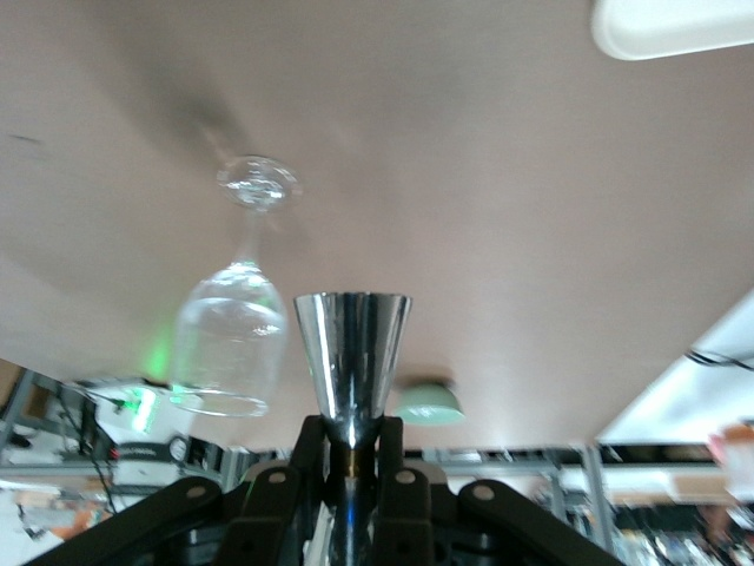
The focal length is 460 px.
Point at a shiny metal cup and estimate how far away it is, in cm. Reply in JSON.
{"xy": [351, 330], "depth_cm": 14.0}
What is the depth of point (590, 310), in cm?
60.1
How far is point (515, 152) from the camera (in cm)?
36.3
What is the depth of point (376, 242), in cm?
47.5
